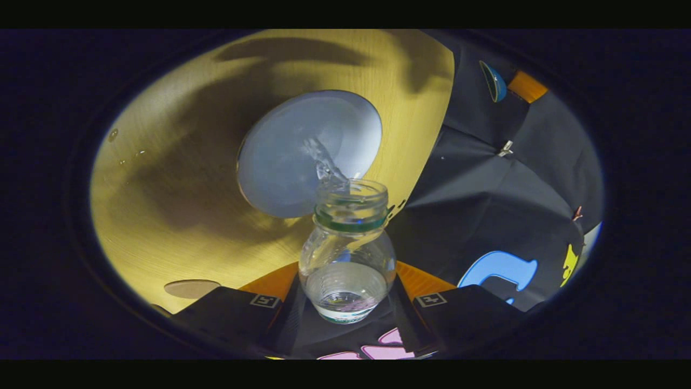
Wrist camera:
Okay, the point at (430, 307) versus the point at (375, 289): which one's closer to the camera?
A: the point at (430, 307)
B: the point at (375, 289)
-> A: the point at (430, 307)
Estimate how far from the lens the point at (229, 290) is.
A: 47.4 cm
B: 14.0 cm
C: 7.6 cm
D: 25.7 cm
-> C: 7.6 cm
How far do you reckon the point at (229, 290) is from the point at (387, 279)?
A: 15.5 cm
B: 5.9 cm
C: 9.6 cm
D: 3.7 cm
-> C: 9.6 cm
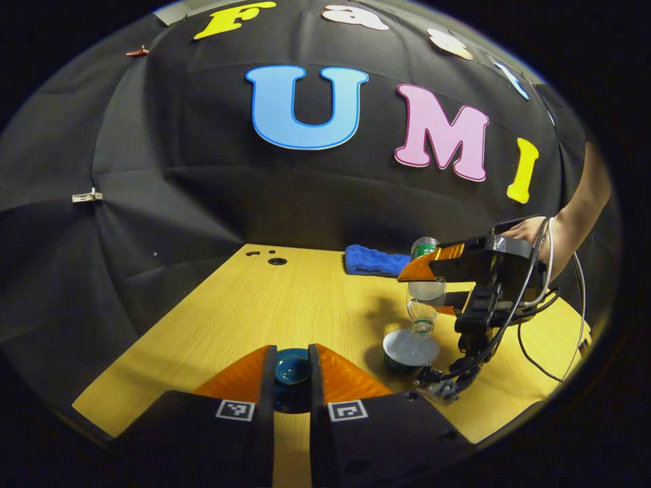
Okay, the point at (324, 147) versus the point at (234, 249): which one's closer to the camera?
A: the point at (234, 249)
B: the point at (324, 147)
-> B: the point at (324, 147)
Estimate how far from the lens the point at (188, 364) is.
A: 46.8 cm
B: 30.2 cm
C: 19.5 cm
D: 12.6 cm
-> C: 19.5 cm
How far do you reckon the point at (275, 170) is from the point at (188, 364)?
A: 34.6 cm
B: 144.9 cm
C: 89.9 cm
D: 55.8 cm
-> D: 55.8 cm
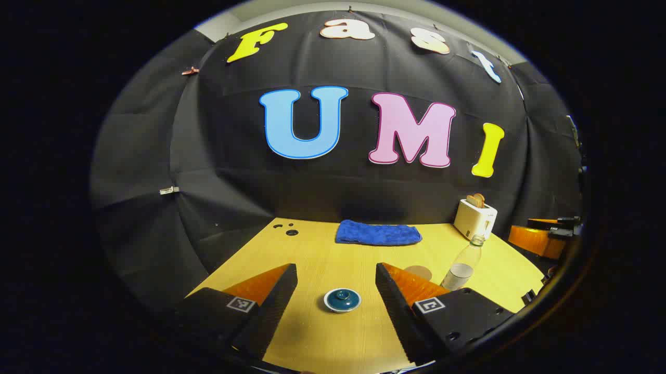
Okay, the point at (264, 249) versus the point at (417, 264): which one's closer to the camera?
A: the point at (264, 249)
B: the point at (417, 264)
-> B: the point at (417, 264)
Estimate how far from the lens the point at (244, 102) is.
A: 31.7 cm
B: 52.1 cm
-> B: 52.1 cm
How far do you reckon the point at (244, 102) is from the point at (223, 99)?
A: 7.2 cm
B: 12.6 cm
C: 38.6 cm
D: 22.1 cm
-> B: 12.6 cm
